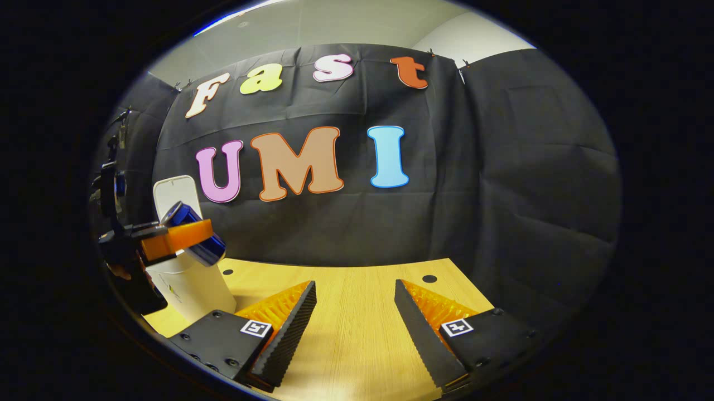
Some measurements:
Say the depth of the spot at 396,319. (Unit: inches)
16.8in.
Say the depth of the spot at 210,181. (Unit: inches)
26.5in.
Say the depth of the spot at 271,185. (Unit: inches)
27.6in.
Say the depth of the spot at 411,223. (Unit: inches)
29.1in.
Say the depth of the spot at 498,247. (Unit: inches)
24.8in.
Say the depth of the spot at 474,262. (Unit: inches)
30.3in.
